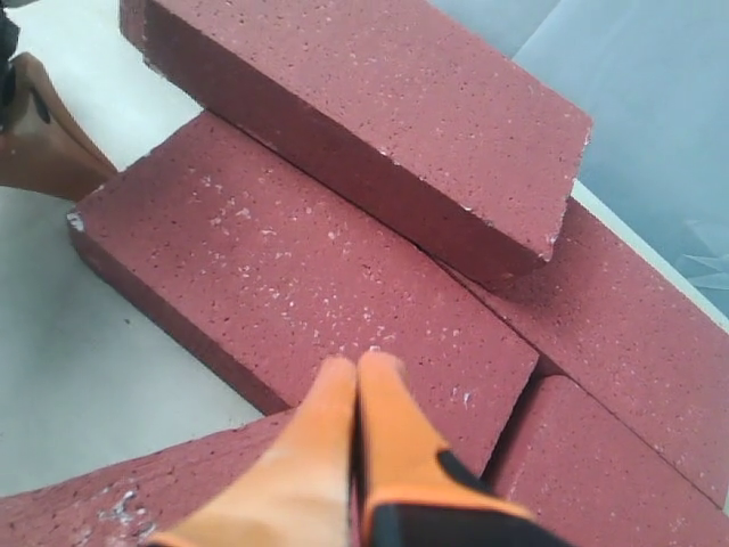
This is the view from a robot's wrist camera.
I want to know how far the spot at pixel (420, 161) is from the camera. I need it in m. 0.278 m
I want to know how far the spot at pixel (673, 184) is from the camera. I need it in m. 0.439 m
I want to know how far the spot at pixel (425, 389) is from the camera. I need it in m. 0.284 m
I want to know how far the spot at pixel (104, 488) is from the camera. I need it in m. 0.174 m
